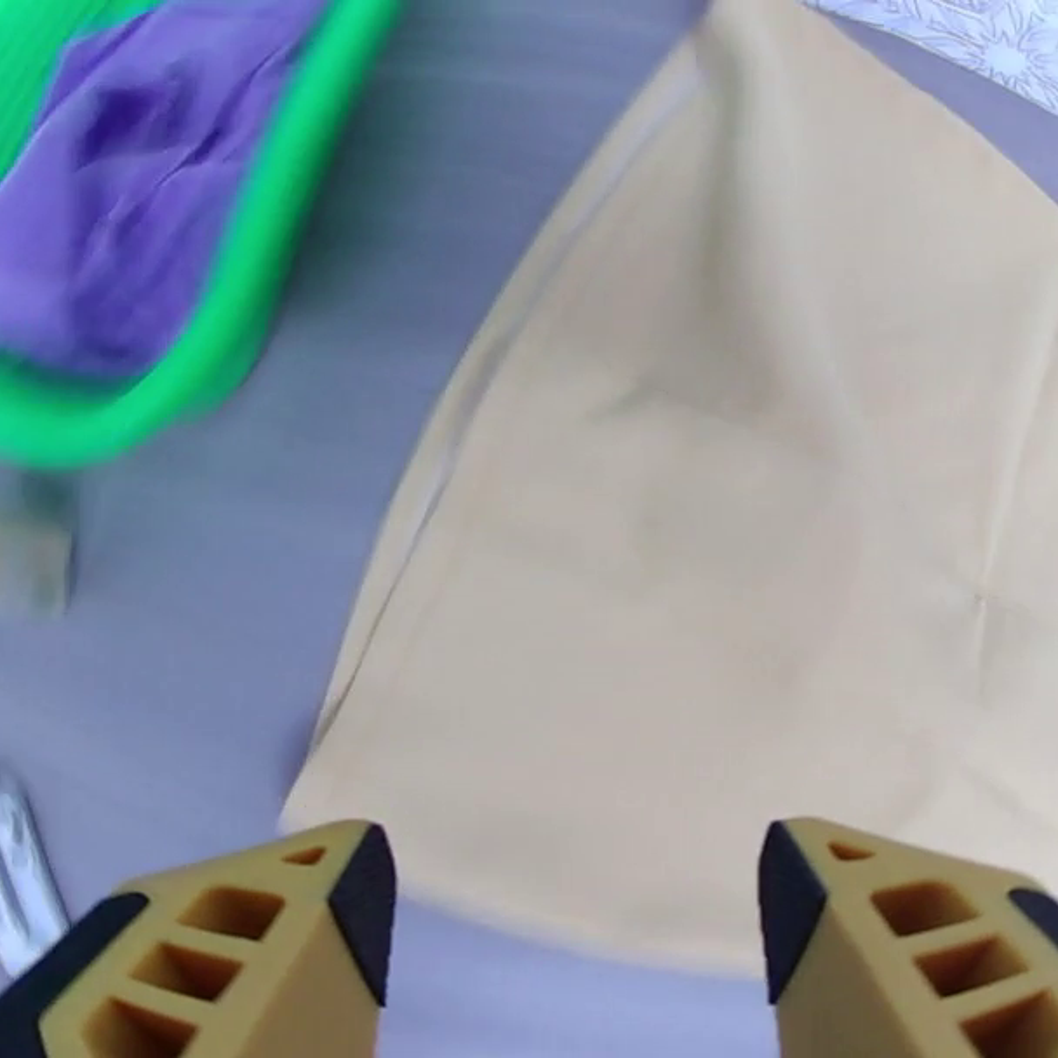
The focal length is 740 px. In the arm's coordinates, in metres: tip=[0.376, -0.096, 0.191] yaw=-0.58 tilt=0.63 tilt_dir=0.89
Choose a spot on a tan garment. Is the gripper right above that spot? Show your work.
Tan garment: at (801, 505)
Where the gripper would land: (519, 716)
Offset right in the picture ≈ 0.115 m
Offset up in the picture ≈ 0.083 m
Picture right, in the arm's axes = (cos(yaw), sin(yaw)) = (cos(-0.58), sin(-0.58)) = (0.836, -0.548)
Picture up, in the arm's axes = (-sin(yaw), cos(yaw)) = (0.548, 0.836)
Move = offset right × picture right + offset up × picture up = 0.115 × (0.836, -0.548) + 0.083 × (0.548, 0.836) = (0.142, 0.006) m
Target = tip + move = (0.376, -0.096) + (0.142, 0.006) = (0.518, -0.090) m
Distance to move = √(0.142² + 0.006²) = 0.142 m
Lined up (within 0.02 m)? 0.142 ≥ 0.02, so no
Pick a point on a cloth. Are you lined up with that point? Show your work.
Cloth: at (77, 270)
Where the gripper would land: (519, 716)
Offset right in the picture ≈ -0.158 m
Offset up in the picture ≈ 0.148 m
Picture right, in the arm's axes = (cos(yaw), sin(yaw)) = (cos(-0.58), sin(-0.58)) = (0.836, -0.548)
Picture up, in the arm's axes = (-sin(yaw), cos(yaw)) = (0.548, 0.836)
Move = offset right × picture right + offset up × picture up = -0.158 × (0.836, -0.548) + 0.148 × (0.548, 0.836) = (-0.051, 0.210) m
Target = tip + move = (0.376, -0.096) + (-0.051, 0.210) = (0.325, 0.114) m
Distance to move = √((-0.051)² + 0.210²) = 0.216 m
Lined up (within 0.02 m)? 0.216 ≥ 0.02, so no
